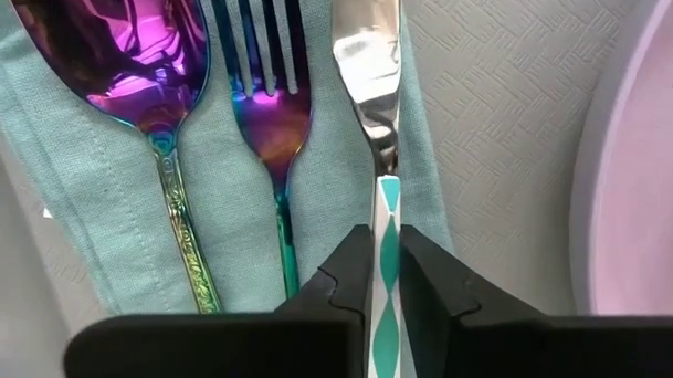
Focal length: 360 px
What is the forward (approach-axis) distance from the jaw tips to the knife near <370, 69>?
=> 0.4 inches
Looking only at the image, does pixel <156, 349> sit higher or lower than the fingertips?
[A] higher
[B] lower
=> B
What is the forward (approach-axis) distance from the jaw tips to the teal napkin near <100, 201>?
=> 0.4 inches
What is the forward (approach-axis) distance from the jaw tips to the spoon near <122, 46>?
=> 0.5 inches
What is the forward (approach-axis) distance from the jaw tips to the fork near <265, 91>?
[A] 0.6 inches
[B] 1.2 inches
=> A
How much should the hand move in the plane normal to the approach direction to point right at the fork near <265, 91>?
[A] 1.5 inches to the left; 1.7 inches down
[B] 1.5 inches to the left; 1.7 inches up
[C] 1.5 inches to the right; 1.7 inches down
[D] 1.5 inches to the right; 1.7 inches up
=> B
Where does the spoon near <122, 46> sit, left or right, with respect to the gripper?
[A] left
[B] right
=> A
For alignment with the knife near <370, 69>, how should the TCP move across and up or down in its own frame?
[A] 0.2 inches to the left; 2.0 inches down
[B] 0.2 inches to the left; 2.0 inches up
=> B
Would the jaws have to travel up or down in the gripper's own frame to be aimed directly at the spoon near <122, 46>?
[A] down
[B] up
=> B
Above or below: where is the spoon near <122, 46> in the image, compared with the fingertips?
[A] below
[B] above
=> B
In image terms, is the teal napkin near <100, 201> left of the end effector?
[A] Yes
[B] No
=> A
